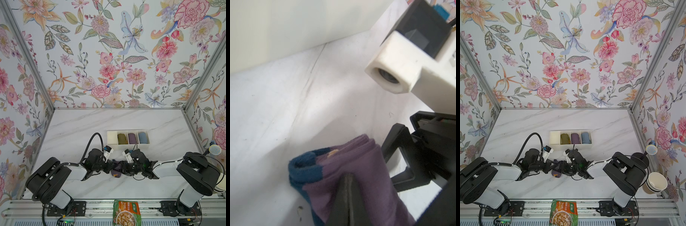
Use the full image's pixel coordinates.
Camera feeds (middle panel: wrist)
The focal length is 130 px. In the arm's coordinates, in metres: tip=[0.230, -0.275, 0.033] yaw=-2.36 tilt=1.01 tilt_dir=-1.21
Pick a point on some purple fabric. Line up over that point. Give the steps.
Purple fabric: pixel (364, 156)
Spot straight below the gripper: (330, 180)
Offset right in the picture: about 0.010 m
Offset up in the picture: about 0.017 m
Picture right, in the arm's axes = (cos(yaw), sin(yaw)) = (cos(-2.36), sin(-2.36)) = (-0.710, -0.704)
Picture up, in the arm's axes = (-sin(yaw), cos(yaw)) = (0.704, -0.710)
Move = offset right * picture right + offset up * picture up = 0.010 * (-0.710, -0.704) + 0.017 * (0.704, -0.710) = (0.005, -0.019) m
Goal = tip + move = (0.230, -0.275) + (0.005, -0.019) = (0.235, -0.294) m
Distance to move = sqrt(0.005^2 + (-0.019)^2) = 0.01965 m
Lined up before moving (within 0.02 m)? 0.01965 < 0.02, so yes
